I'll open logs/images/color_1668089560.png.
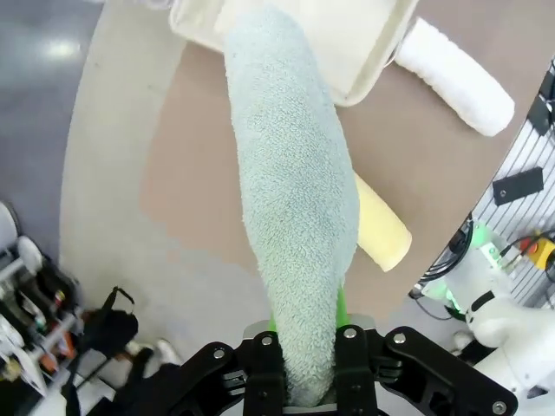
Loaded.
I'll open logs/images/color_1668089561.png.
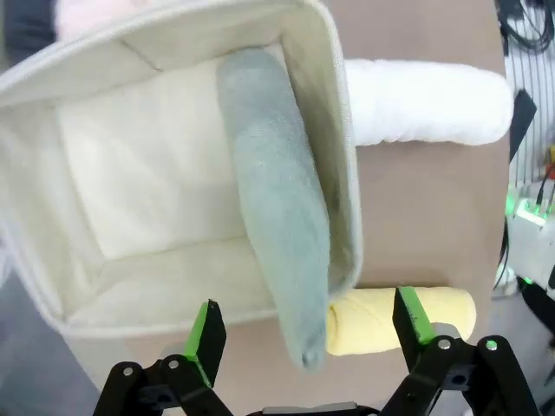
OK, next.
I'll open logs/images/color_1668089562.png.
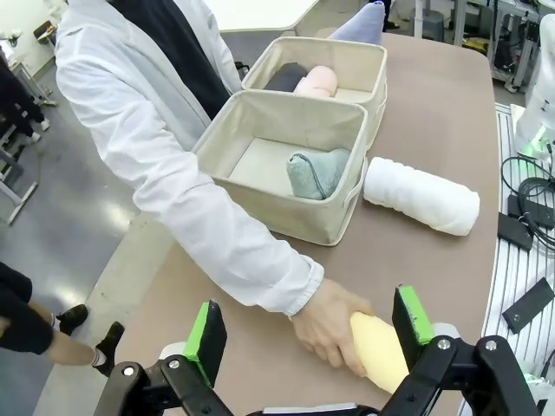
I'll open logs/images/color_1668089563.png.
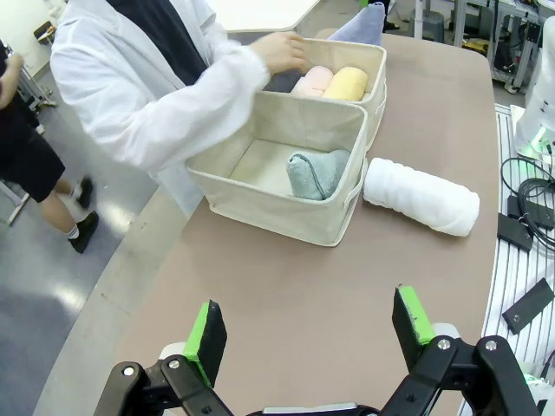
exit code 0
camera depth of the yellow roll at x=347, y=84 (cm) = 65.4
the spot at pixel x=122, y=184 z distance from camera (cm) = 204.1
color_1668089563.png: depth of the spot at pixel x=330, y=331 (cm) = 47.1
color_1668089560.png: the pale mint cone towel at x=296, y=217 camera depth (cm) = 12.7
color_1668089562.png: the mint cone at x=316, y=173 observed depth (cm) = 47.0
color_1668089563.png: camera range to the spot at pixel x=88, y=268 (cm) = 170.5
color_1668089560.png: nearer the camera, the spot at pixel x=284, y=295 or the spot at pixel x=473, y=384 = spot at pixel x=473, y=384
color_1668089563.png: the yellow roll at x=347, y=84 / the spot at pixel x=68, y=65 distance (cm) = 56.5
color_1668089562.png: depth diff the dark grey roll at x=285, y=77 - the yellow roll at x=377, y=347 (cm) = 33.7
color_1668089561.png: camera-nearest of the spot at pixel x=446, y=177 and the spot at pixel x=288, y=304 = spot at pixel x=288, y=304
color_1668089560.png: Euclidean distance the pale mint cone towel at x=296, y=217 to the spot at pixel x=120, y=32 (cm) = 170.6
